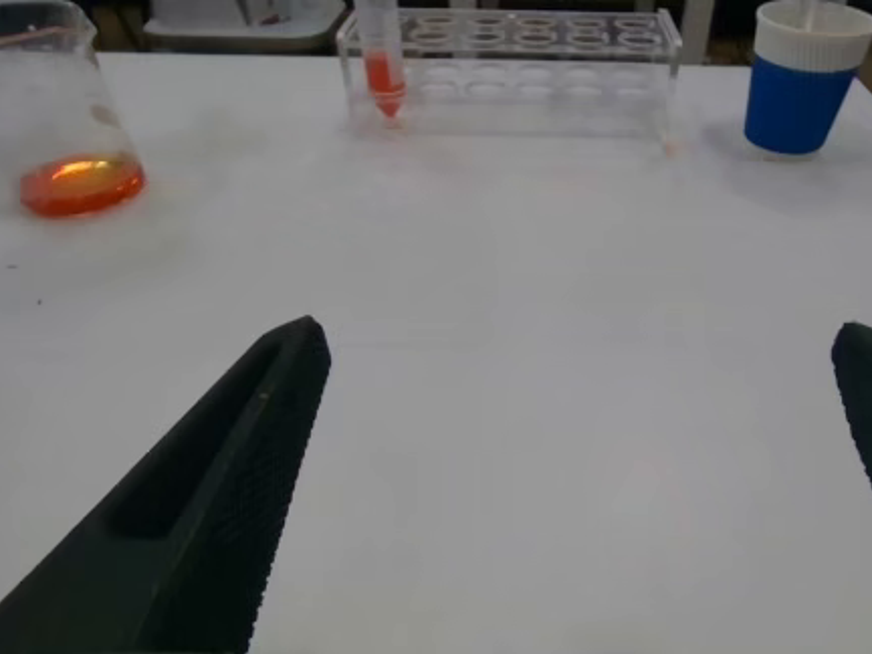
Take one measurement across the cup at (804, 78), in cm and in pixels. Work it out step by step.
Real size ≈ 6.5 cm
Edges: (752, 72), (850, 84)
Size in pixels = √((850 − 752)² + (84 − 72)²) = 99 px
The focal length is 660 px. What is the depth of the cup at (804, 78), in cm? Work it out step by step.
Distance = focal length × real size / size in pixels = 660 × 6.5 / 99 = 43.3 cm
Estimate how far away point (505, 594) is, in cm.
24.2
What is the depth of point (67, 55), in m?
0.369
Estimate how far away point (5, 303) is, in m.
0.353
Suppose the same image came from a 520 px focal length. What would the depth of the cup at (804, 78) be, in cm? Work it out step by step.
Distance = focal length × real size / size in pixels = 520 × 6.5 / 99 = 34.1 cm
